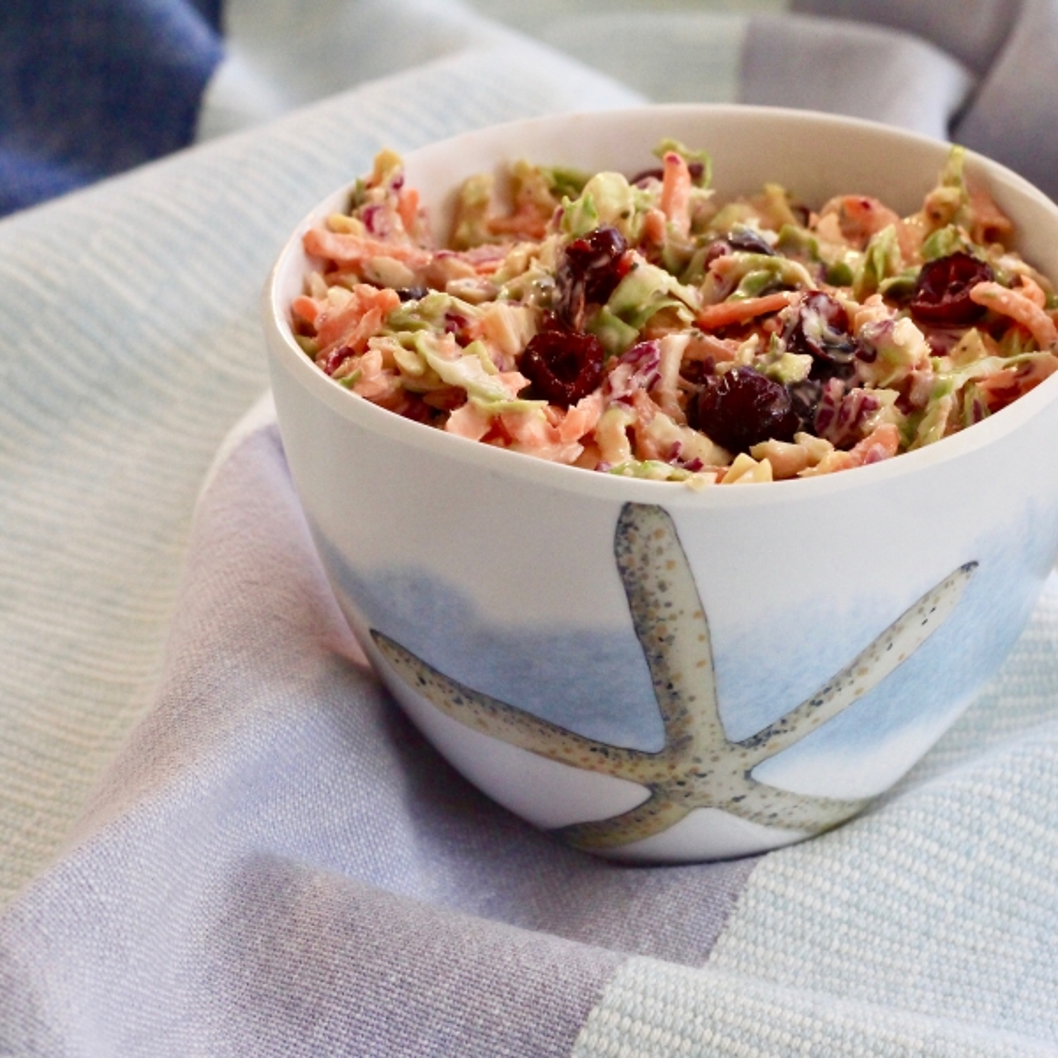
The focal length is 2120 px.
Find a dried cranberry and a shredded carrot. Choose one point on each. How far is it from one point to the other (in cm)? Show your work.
Dried cranberry: at (745, 409), depth ≈ 30.6 cm
Shredded carrot: at (360, 247), depth ≈ 35.3 cm
Offset across the image ≈ 6.6 cm
Depth offset = 35.3 - 30.6 = 4.7 cm
Straight-line distance = √(offset across the image² + depth offset²) = √(6.6² + 4.7²) = 8.1 cm
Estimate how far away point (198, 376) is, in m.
0.463
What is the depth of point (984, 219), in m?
0.357
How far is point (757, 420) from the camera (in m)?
0.307
